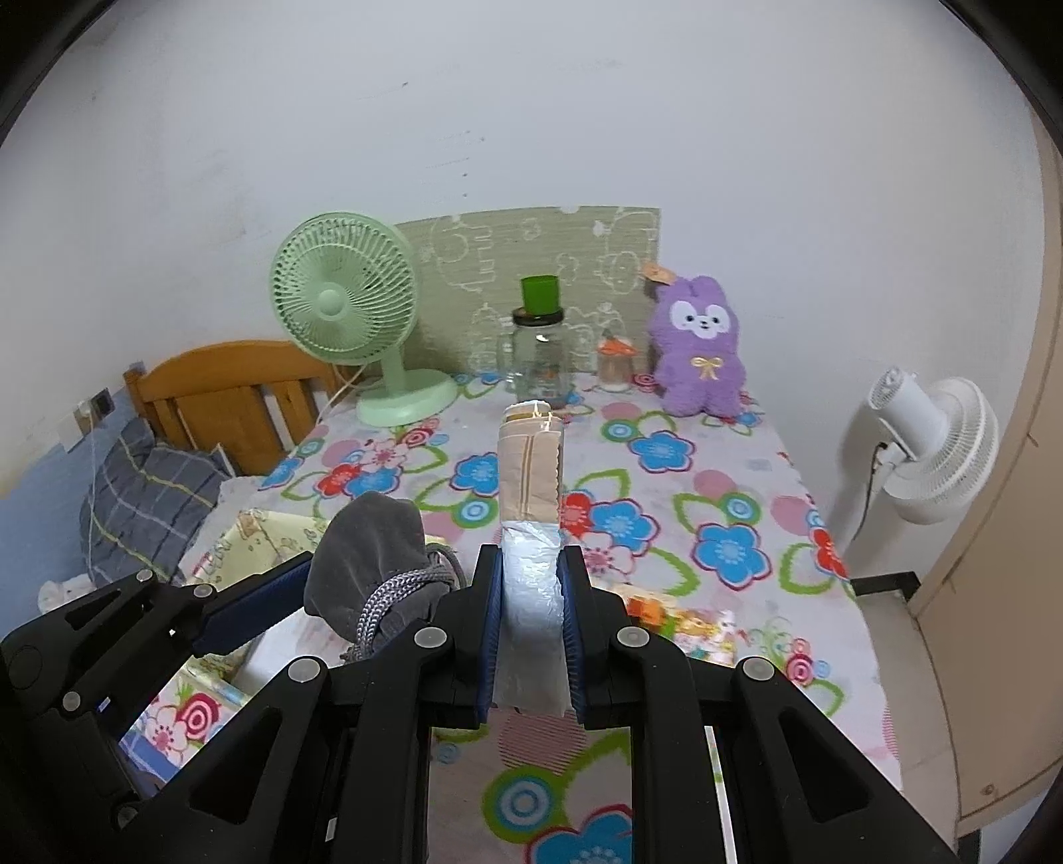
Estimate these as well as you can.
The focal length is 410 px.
The width of the beige roll at pixel (530, 479) is 2 centimeters.
The scene depth at the beige roll at pixel (530, 479) is 11 centimeters.
